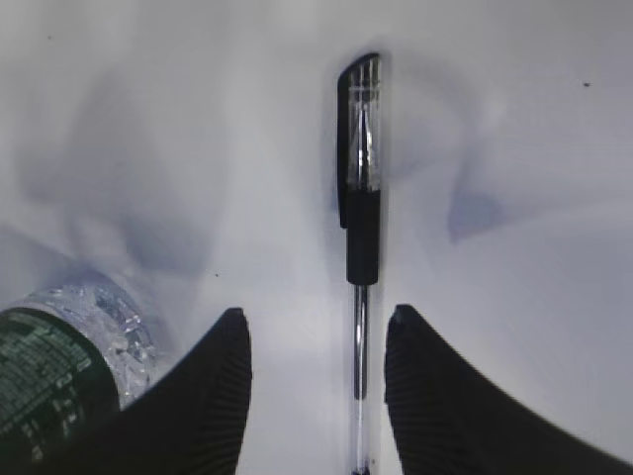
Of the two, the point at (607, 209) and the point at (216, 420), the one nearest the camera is the point at (216, 420).
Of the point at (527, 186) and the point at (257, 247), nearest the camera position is the point at (527, 186).
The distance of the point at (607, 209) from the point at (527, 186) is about 2 centimeters.
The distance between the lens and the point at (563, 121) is 13 centimeters.
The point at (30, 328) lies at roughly 15 centimeters from the camera.
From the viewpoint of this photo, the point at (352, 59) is 14 centimeters away.
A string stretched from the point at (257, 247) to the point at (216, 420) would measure 9 centimeters.
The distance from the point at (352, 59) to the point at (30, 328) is 13 centimeters.
